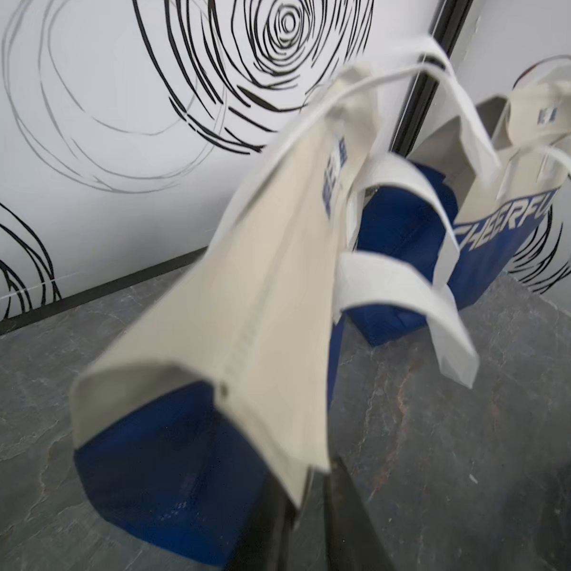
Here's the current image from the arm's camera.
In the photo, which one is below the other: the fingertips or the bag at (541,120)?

the fingertips

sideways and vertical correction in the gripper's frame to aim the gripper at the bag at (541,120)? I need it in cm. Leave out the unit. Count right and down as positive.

(18.9, -8.6)

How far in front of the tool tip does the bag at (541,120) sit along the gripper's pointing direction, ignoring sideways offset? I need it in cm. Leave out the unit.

22.1

